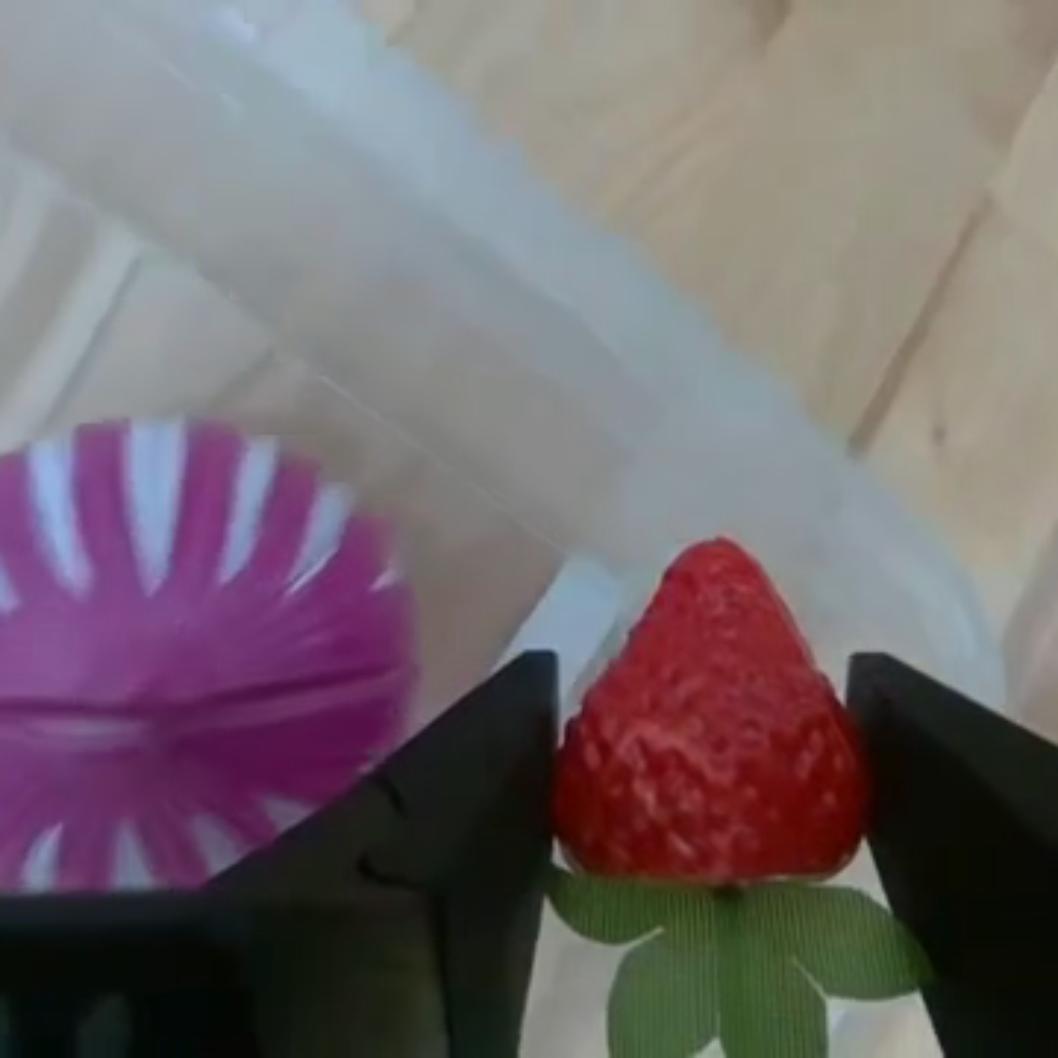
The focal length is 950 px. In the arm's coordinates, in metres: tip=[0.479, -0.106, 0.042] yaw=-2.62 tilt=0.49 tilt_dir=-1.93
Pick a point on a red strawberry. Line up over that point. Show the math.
Red strawberry: pixel (709, 747)
Going straight down, the gripper lands at: (715, 703)
Offset right in the picture ≈ -0.012 m
Offset up in the picture ≈ 0.002 m
Picture right, in the arm's axes = (cos(yaw), sin(yaw)) = (cos(-2.62), sin(-2.62)) = (-0.867, -0.498)
Picture up, in the arm's axes = (-sin(yaw), cos(yaw)) = (0.498, -0.867)
Move = offset right · picture right + offset up · picture up = -0.012 · (-0.867, -0.498) + 0.002 · (0.498, -0.867) = (0.011, 0.004) m
Target = tip + move = (0.479, -0.106) + (0.011, 0.004) = (0.490, -0.102) m
Length of the move = √(0.011² + 0.004²) = 0.012 m
Lined up before the move (within 0.02 m)? 0.012 < 0.02, so yes
